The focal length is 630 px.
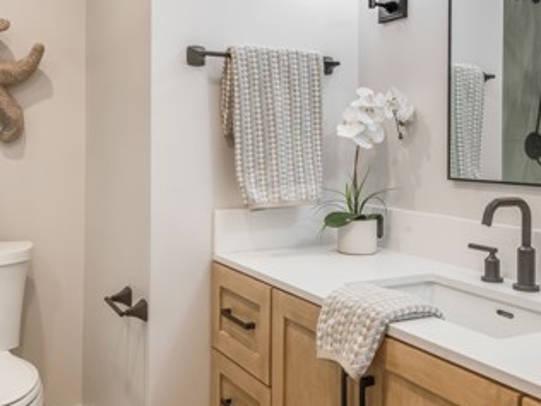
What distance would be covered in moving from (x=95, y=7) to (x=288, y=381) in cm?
167

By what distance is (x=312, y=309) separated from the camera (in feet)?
4.86

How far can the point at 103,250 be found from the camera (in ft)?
7.89

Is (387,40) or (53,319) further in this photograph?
(53,319)

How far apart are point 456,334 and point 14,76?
1.97 m

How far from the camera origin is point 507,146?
1.72m

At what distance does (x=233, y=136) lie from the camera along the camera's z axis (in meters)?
1.94

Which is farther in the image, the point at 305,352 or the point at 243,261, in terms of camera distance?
the point at 243,261

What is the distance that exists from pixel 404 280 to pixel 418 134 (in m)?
0.54

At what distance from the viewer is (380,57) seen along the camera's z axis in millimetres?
2142

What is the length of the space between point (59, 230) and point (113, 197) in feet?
1.71

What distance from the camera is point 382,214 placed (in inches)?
83.2

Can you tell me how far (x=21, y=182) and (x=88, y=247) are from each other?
0.38 meters

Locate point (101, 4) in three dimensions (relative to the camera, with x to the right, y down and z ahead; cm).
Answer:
(-65, -76, 237)

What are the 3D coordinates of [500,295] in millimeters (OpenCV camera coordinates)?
(549, 218, 1526)

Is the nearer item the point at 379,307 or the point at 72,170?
the point at 379,307

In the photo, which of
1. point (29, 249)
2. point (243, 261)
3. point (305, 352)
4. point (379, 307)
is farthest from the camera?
point (29, 249)

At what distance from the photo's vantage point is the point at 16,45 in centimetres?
250

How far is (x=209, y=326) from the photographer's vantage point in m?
2.02

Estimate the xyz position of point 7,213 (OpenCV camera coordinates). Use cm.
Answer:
(-105, 4, 255)

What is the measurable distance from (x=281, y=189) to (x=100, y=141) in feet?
2.78

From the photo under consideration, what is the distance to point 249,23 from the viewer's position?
6.56ft

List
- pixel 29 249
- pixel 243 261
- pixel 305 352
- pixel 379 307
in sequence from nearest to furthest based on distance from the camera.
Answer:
pixel 379 307, pixel 305 352, pixel 243 261, pixel 29 249
